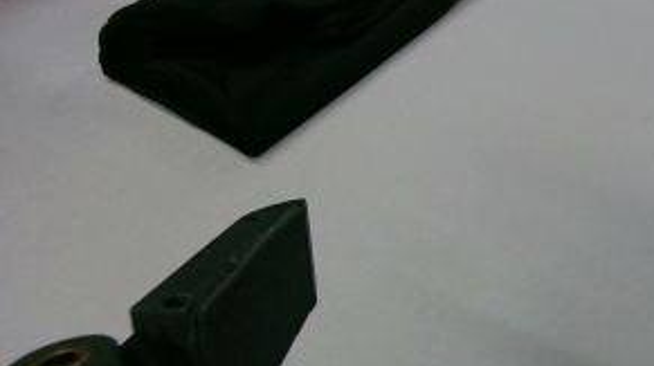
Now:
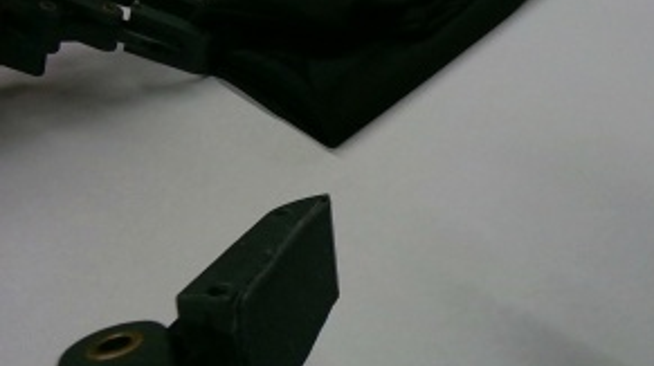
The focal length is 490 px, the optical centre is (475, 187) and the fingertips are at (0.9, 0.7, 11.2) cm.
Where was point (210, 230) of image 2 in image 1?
[123, 245]
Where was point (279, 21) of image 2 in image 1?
[195, 31]
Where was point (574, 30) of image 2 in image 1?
[500, 33]
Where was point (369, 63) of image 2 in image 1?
[291, 71]
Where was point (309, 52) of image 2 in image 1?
[228, 62]
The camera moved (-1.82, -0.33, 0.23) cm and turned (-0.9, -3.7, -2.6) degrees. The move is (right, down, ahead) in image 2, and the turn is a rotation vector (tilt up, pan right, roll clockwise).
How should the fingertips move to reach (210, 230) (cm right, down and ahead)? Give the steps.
Match in image 1: (123, 245)
Lens distortion: small
With the camera's turn undone = (123, 245) rotated by (0.9, 3.7, 2.6) degrees = (167, 220)
Parallax in x = 167 - 210 = -43 px
Pixels from centre = 167 - 475 = -308 px
Depth = (focal length * move right - pixels from centre * move ahead) / parallax = (490 * (-1.82) - (-308) * 0.23) / (-43) = (-891.8 - (-70.84)) / (-43) = -820.96 / (-43) = 19.1 cm
Right of the camera = (x - centre x) * depth / focal length = (210 - 475) * 19.1 / 490 = -10.3 cm
Down from the camera = (y - centre y) * depth / focal length = (230 - 187) * 19.1 / 490 = 1.7 cm
From the fingertips = (right, down, depth) - fingertips = (-10.3, 1.7, 19.1) - (0.9, 0.7, 11.2) = (-11.2, 1.0, 7.9) cm
Between the fingers? no
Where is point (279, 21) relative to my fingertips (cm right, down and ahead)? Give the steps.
Match in image 1: (195, 31)
Lens distortion: small
With the camera's turn undone = (195, 31) rotated by (0.9, 3.7, 2.6) degrees = (241, 16)
Parallax in x = 241 - 279 = -38 px
Pixels from centre = 241 - 475 = -234 px
Depth = (focal length * move right - pixels from centre * move ahead) / parallax = (490 * (-1.82) - (-234) * 0.23) / (-38) = (-891.8 - (-53.82)) / (-38) = -837.98 / (-38) = 22.1 cm
Right of the camera = (x - centre x) * depth / focal length = (279 - 475) * 22.1 / 490 = -8.8 cm
Down from the camera = (y - centre y) * depth / focal length = (21 - 187) * 22.1 / 490 = -7.5 cm
From the fingertips = (right, down, depth) - fingertips = (-8.8, -7.5, 22.1) - (0.9, 0.7, 11.2) = (-9.7, -8.2, 10.9) cm
Between the fingers? no
